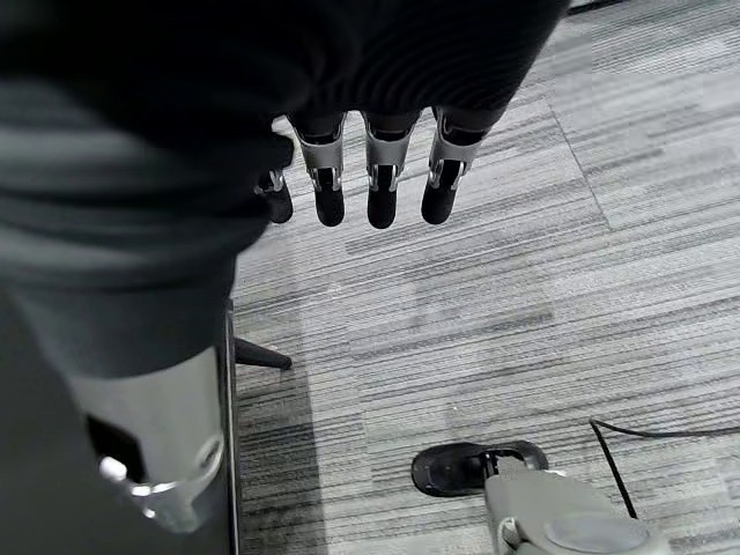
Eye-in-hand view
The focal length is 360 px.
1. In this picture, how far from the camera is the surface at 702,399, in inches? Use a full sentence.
The distance from the camera to the surface at 702,399 is 19.3 inches.
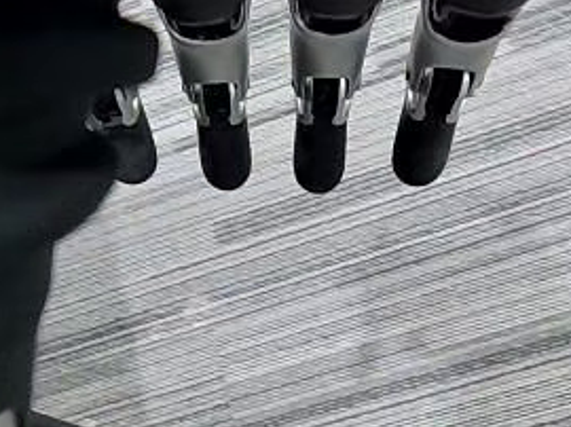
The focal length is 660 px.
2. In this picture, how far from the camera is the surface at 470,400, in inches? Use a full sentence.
The distance from the camera to the surface at 470,400 is 22.5 inches.
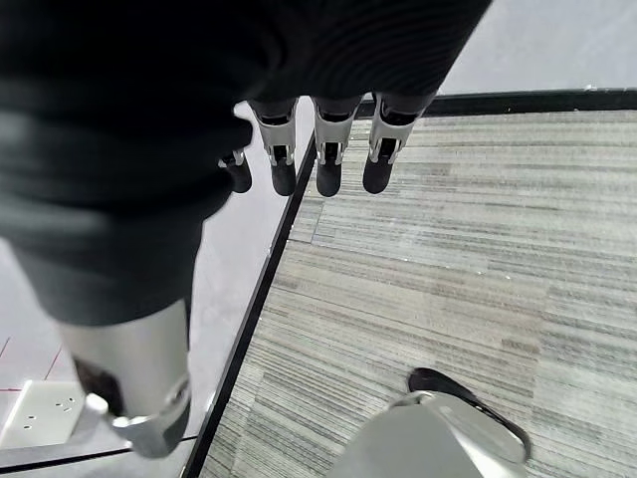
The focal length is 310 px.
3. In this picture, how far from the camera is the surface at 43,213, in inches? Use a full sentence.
The distance from the camera to the surface at 43,213 is 2.2 inches.
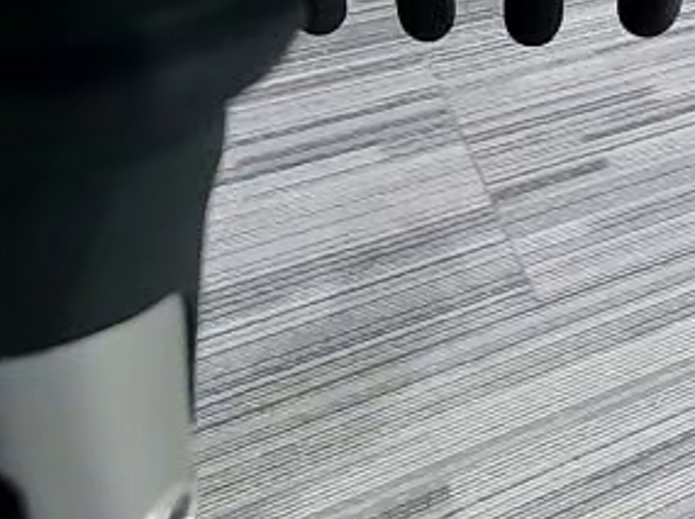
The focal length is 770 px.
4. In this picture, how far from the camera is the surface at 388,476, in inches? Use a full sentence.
The distance from the camera to the surface at 388,476 is 23.8 inches.
